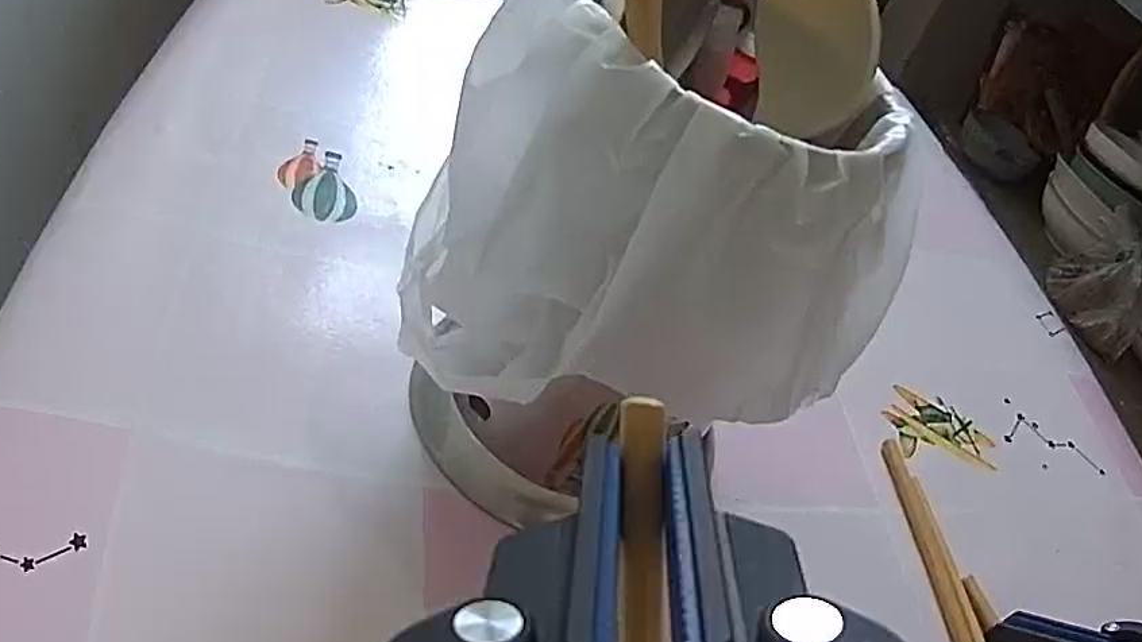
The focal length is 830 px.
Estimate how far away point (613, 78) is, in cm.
18.2
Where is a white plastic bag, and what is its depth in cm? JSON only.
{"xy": [616, 229], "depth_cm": 18.5}
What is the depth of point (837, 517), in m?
0.33
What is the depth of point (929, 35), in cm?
106.1
